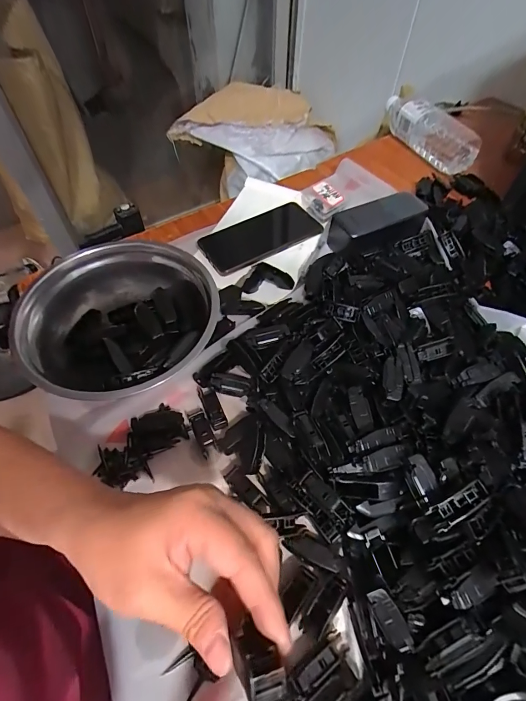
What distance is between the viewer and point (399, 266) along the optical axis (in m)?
0.427

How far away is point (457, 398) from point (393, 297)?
0.419 ft

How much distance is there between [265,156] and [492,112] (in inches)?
22.92

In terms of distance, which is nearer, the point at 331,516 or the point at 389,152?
the point at 331,516

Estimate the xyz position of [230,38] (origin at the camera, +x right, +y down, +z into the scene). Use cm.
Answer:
(-9.2, -87.9, 101.8)

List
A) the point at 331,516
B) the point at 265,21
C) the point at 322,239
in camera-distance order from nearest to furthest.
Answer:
the point at 331,516
the point at 322,239
the point at 265,21

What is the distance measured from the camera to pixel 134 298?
436mm

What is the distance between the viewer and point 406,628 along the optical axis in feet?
0.810

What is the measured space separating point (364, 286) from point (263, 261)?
0.444 feet

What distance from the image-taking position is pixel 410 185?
1.881ft

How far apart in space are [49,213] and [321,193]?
3.689 ft

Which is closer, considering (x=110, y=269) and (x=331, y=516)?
(x=331, y=516)

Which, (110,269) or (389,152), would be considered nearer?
(110,269)

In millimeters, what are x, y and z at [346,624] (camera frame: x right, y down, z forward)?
(65, 213, 281)

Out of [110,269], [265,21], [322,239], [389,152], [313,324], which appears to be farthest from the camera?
[265,21]

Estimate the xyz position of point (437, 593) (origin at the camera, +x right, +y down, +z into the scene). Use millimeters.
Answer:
(123, 170, 254)

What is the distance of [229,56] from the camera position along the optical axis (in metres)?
1.034

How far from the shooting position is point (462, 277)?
1.334 ft

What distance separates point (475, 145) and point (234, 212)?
1.298 ft

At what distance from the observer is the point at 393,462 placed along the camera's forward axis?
301 mm

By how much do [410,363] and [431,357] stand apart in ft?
0.085

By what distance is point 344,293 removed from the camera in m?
0.413

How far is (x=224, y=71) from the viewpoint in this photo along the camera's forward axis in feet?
3.504
